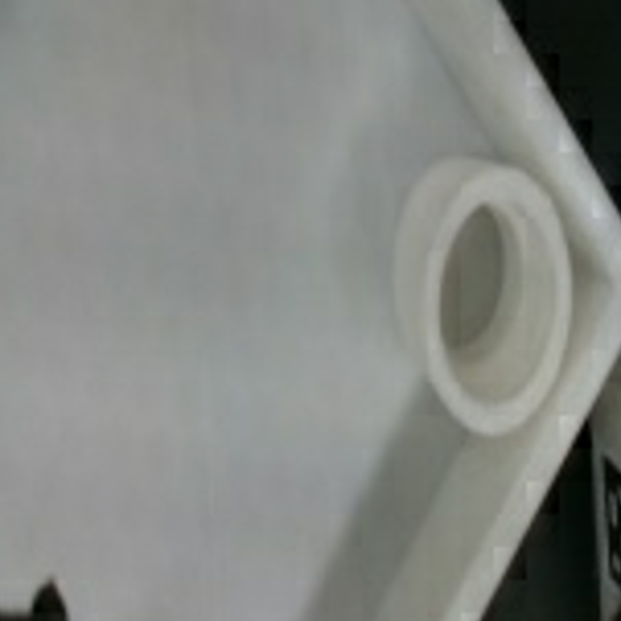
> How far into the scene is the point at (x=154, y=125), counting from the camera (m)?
0.152
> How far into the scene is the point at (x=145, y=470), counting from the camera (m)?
0.160
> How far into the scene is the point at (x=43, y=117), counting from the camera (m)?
0.149
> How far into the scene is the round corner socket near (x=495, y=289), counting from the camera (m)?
0.163
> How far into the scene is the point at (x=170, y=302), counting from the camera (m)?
0.157
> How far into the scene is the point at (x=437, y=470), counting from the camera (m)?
0.169
